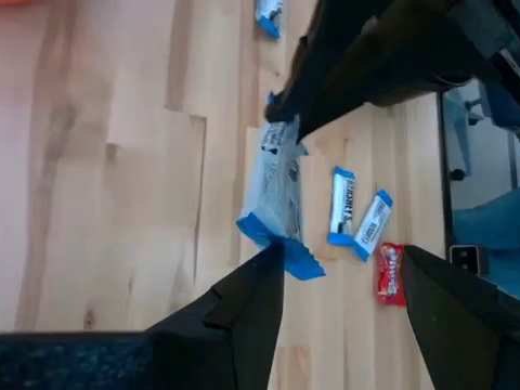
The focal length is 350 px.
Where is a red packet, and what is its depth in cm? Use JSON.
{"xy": [389, 283], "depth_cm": 43.8}
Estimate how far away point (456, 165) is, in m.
1.861
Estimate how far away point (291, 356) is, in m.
0.373
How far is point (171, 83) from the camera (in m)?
0.351
